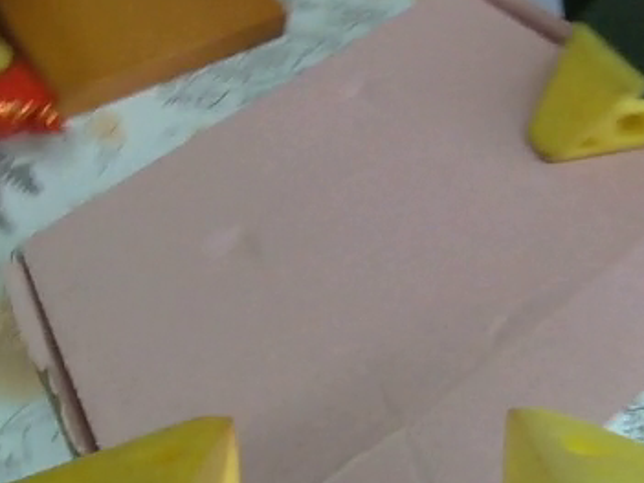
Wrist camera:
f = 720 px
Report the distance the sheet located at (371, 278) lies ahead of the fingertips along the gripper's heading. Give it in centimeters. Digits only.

9.9

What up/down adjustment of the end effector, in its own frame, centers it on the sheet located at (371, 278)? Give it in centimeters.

down 3.8

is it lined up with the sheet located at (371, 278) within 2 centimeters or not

no

